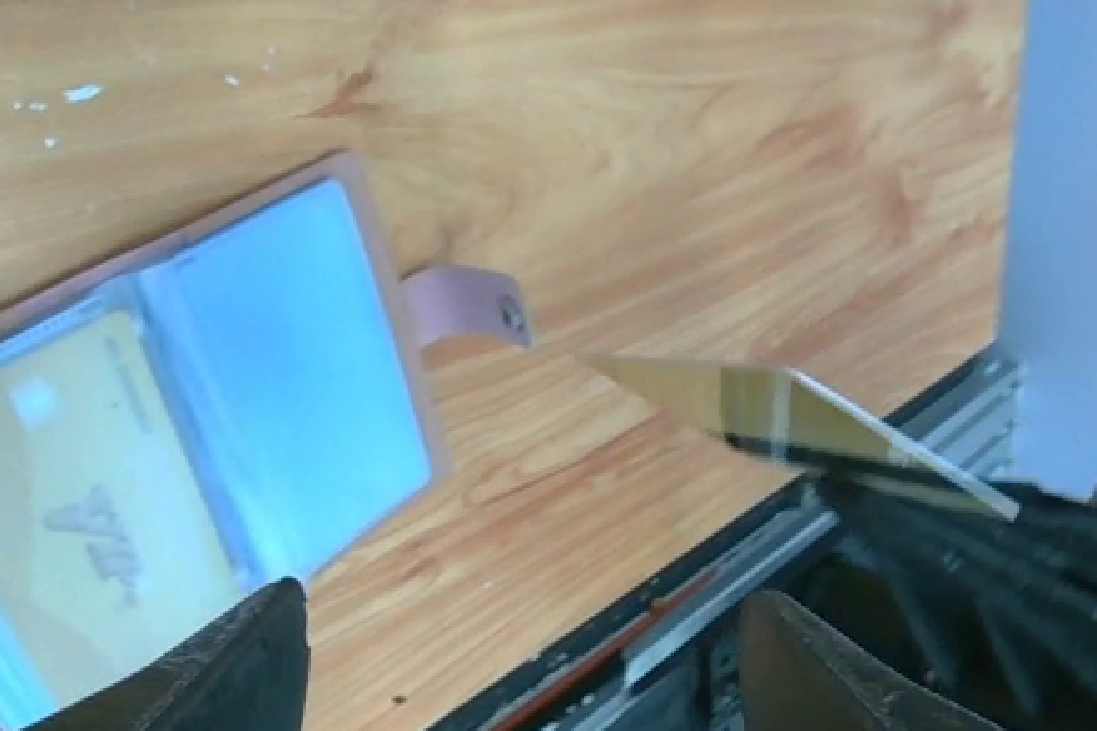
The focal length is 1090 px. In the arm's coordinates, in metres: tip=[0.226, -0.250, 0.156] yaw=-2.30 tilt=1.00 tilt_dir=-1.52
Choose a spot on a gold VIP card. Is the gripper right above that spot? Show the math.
Gold VIP card: at (43, 454)
Where the gripper would land: (56, 451)
Error right in the image ≈ -0.003 m
Error up in the image ≈ 0.000 m
Image right, in the arm's axes = (cos(yaw), sin(yaw)) = (cos(-2.30), sin(-2.30)) = (-0.666, -0.746)
Image up, in the arm's axes = (-sin(yaw), cos(yaw)) = (0.746, -0.666)
Move = error right * image right + error up * image up = -0.003 * (-0.666, -0.746) + 0.000 * (0.746, -0.666) = (0.002, 0.002) m
Goal = tip + move = (0.226, -0.250) + (0.002, 0.002) = (0.228, -0.248) m
Distance to move = sqrt(0.002^2 + 0.002^2) = 0.003 m
Lined up (within 0.02 m)? 0.003 < 0.02, so yes
